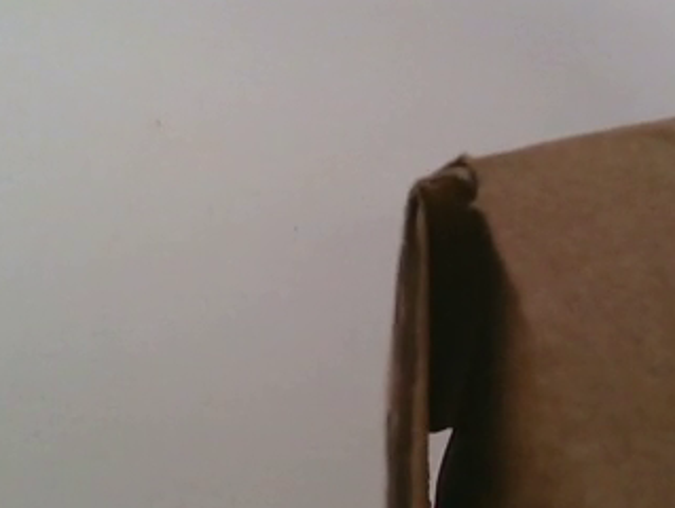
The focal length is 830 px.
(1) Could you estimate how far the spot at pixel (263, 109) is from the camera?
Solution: 0.248 m
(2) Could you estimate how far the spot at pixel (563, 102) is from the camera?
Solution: 0.259 m
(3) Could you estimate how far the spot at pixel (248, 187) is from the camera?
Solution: 0.236 m
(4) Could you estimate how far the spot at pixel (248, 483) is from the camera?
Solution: 0.202 m
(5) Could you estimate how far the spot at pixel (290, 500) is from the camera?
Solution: 0.201 m
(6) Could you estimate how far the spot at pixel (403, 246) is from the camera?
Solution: 0.230 m
